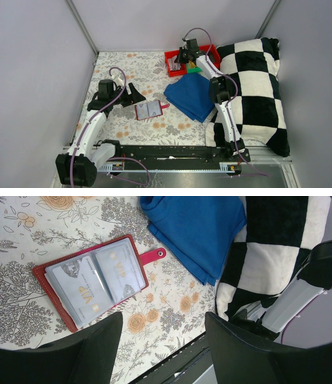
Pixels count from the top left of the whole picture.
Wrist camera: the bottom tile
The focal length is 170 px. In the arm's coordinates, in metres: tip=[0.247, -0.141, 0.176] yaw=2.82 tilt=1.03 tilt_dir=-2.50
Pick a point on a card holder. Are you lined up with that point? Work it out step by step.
Card holder: at (92, 280)
Where the gripper would land if lowered vertically: (97, 296)
Error right in the image ~ -0.007 m
Error up in the image ~ 0.026 m
Image right, in the arm's axes = (cos(yaw), sin(yaw)) = (cos(2.82), sin(2.82)) = (-0.949, 0.316)
Image up, in the arm's axes = (-sin(yaw), cos(yaw)) = (-0.316, -0.949)
Move = error right * image right + error up * image up = -0.007 * (-0.949, 0.316) + 0.026 * (-0.316, -0.949) = (-0.002, -0.027) m
Target = tip + move = (0.247, -0.141) + (-0.002, -0.027) = (0.245, -0.168) m
Distance to move = sqrt((-0.002)**2 + (-0.027)**2) = 0.027 m
Lined up (within 0.02 m)? 0.027 >= 0.02, so no
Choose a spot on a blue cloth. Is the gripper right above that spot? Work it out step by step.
Blue cloth: at (195, 227)
Where the gripper would land if lowered vertically: (97, 296)
Error right in the image ~ 0.214 m
Error up in the image ~ 0.142 m
Image right, in the arm's axes = (cos(yaw), sin(yaw)) = (cos(2.82), sin(2.82)) = (-0.949, 0.316)
Image up, in the arm's axes = (-sin(yaw), cos(yaw)) = (-0.316, -0.949)
Move = error right * image right + error up * image up = 0.214 * (-0.949, 0.316) + 0.142 * (-0.316, -0.949) = (-0.248, -0.067) m
Target = tip + move = (0.247, -0.141) + (-0.248, -0.067) = (-0.001, -0.208) m
Distance to move = sqrt((-0.248)**2 + (-0.067)**2) = 0.257 m
Lined up (within 0.02 m)? 0.257 >= 0.02, so no
